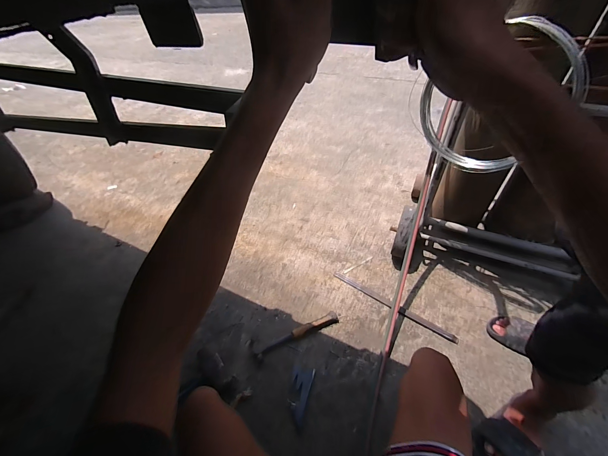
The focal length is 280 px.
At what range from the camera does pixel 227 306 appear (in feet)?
3.697

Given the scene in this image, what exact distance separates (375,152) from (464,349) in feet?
4.375

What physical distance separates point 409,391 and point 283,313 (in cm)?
55.5

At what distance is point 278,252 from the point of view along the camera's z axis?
52.00 inches

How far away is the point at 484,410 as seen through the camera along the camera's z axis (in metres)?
0.841

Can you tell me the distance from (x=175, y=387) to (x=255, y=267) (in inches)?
40.43

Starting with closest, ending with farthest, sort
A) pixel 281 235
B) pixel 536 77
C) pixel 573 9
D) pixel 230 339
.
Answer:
pixel 536 77
pixel 573 9
pixel 230 339
pixel 281 235

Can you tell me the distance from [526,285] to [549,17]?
88.7 centimetres

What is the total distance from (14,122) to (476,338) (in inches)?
78.76

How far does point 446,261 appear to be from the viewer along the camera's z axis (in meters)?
1.247

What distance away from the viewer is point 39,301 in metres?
1.138

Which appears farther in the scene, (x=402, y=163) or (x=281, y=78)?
(x=402, y=163)

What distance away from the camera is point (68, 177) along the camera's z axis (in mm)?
1715

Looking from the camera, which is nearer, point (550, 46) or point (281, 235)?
point (550, 46)

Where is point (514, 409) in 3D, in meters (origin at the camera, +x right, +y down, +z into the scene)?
(0.584, 0.503, 0.768)

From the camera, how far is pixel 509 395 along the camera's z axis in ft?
2.796

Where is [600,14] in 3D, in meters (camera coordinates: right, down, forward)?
(0.752, -0.542, 0.701)

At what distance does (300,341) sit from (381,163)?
1.256m

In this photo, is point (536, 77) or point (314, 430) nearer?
point (536, 77)

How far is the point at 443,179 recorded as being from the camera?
111.8cm

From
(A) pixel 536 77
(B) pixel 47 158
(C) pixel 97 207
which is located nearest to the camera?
(A) pixel 536 77

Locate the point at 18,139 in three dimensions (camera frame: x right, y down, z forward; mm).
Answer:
(-2068, -641, 2002)

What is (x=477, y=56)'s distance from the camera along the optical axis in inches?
7.51
